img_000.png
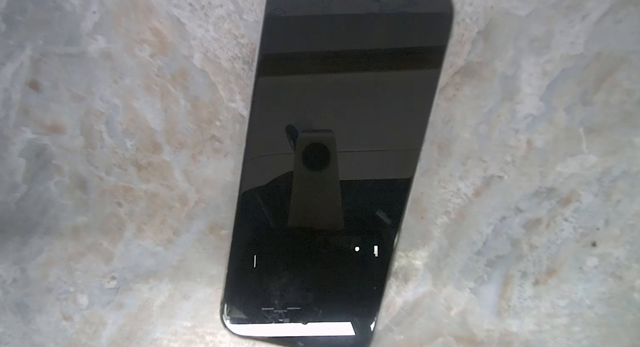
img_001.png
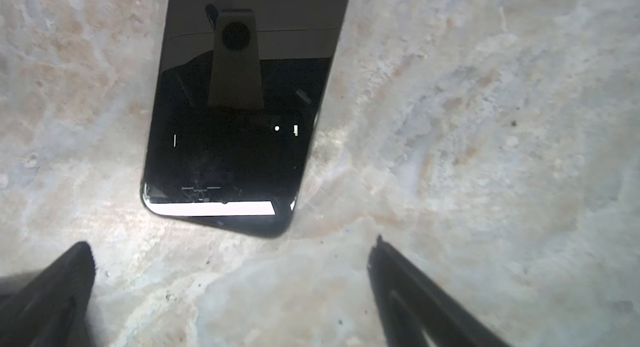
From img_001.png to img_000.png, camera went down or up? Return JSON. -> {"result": "up"}
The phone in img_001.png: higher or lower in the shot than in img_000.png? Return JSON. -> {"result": "higher"}
